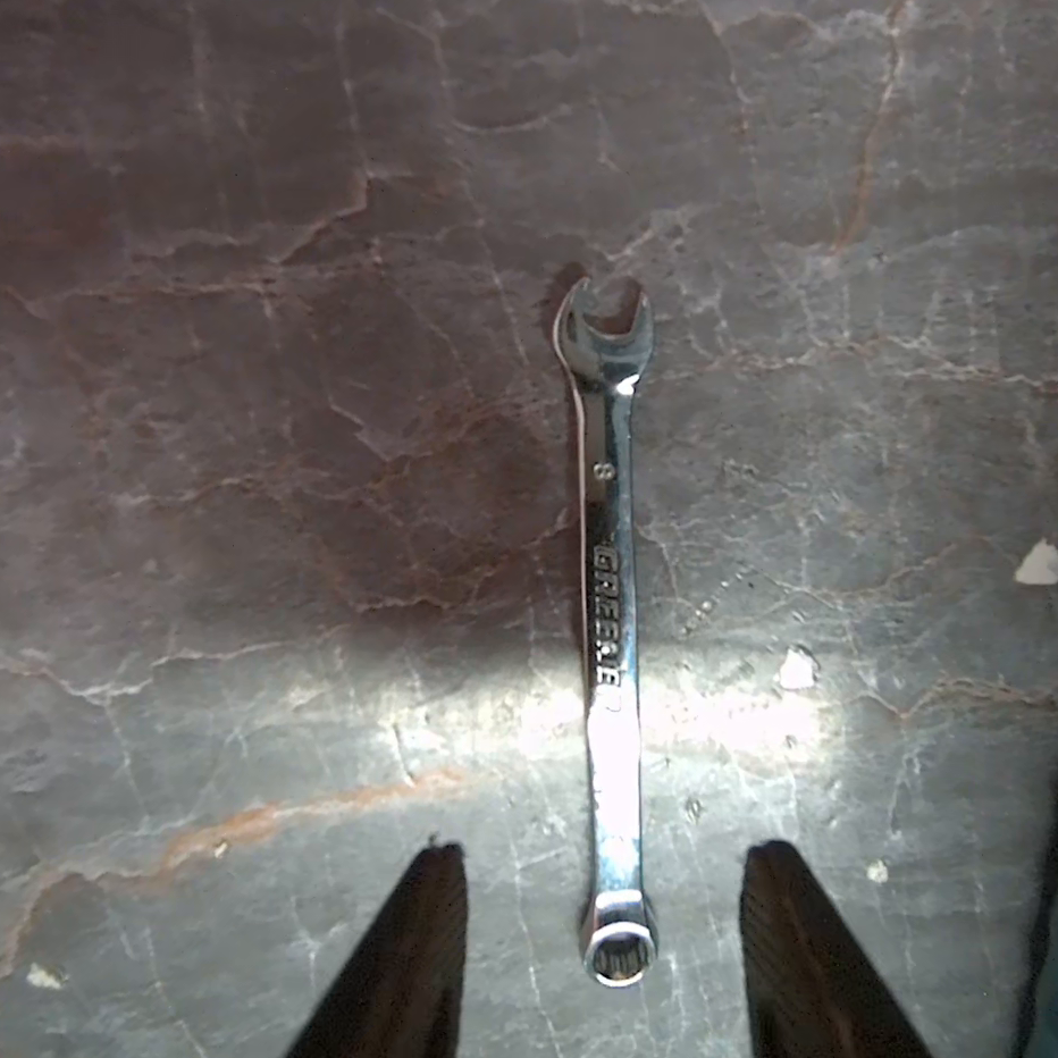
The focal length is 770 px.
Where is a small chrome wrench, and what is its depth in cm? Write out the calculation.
Pixel: (607, 360)
Edge pixels: (603, 330), (605, 984)
Size in the image = sqrt((605 - 603)**2 + (984 - 330)**2) = 654 px
Real size ~ 11.5 cm
Distance from the camera = focal length * real size / size in the image = 770 * 11.5 / 654 = 13.5 cm
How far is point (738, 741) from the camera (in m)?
0.142
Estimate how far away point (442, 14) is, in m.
0.117
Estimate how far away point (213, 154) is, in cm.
11.7
